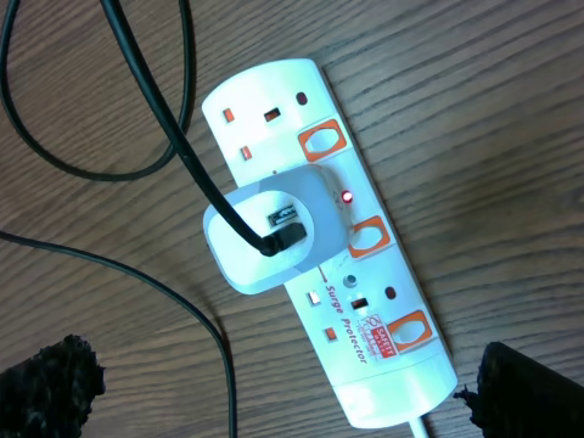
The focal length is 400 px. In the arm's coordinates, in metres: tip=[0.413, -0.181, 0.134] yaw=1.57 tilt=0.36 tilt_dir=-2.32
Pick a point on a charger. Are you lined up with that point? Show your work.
Charger: at (273, 228)
Spot straight below the gripper: (349, 246)
Gap right in the image ~ -0.030 m
Gap up in the image ~ 0.014 m
Image right, in the arm's axes = (cos(yaw), sin(yaw)) = (cos(1.57), sin(1.57)) = (0.001, 1.000)
Image up, in the arm's axes = (-sin(yaw), cos(yaw)) = (-1.000, 0.001)
Move = gap right * image right + gap up * image up = -0.030 * (0.001, 1.000) + 0.014 * (-1.000, 0.001) = (-0.014, -0.030) m
Goal = tip + move = (0.413, -0.181) + (-0.014, -0.030) = (0.399, -0.211) m
Distance to move = sqrt((-0.014)**2 + (-0.030)**2) = 0.033 m
Lined up (within 0.02 m)? 0.033 >= 0.02, so no
